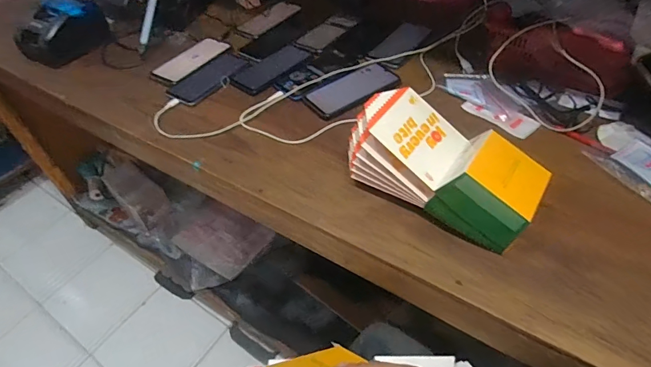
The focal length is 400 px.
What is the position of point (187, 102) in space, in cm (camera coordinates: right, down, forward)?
(-25.0, -14.7, 71.9)

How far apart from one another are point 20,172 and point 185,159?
1.54m

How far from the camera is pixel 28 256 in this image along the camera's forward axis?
4.936 ft

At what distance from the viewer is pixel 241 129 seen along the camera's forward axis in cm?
66.5

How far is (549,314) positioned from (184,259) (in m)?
1.03

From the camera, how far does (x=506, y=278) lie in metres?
0.46

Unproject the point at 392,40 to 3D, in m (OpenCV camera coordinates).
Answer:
(0.134, -0.285, 0.788)

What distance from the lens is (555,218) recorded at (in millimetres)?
529

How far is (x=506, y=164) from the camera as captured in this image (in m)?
0.46

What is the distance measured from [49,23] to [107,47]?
0.11m

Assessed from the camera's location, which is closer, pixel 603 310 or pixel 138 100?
pixel 603 310

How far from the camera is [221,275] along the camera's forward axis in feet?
3.83

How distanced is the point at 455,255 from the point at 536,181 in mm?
128

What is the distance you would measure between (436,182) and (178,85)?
529 millimetres

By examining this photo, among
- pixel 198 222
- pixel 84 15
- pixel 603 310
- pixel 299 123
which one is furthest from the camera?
pixel 198 222

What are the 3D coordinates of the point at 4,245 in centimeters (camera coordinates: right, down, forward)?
(-125.0, 24.2, 154.4)

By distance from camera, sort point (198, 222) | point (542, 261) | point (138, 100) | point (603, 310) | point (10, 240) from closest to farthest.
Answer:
point (603, 310) < point (542, 261) < point (138, 100) < point (198, 222) < point (10, 240)

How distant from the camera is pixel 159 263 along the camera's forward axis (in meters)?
1.32

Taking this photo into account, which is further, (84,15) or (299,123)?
(84,15)

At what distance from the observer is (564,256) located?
0.48m

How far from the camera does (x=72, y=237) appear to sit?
5.197 ft

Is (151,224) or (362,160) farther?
(151,224)

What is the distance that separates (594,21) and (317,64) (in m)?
0.49
